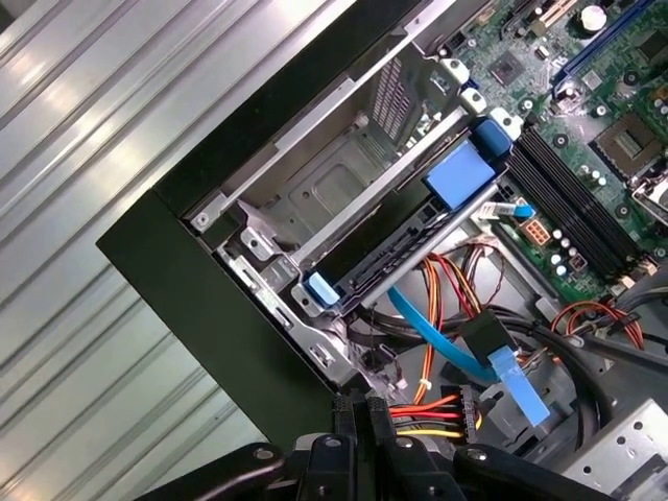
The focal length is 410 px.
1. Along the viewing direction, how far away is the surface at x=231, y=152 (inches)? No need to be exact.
7in
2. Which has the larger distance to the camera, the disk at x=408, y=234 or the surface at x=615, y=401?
the surface at x=615, y=401
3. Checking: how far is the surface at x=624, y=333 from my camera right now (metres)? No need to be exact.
0.29m
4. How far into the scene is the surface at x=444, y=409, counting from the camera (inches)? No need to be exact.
7in
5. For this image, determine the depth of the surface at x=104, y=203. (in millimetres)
356mm
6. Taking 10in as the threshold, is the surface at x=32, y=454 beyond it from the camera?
yes
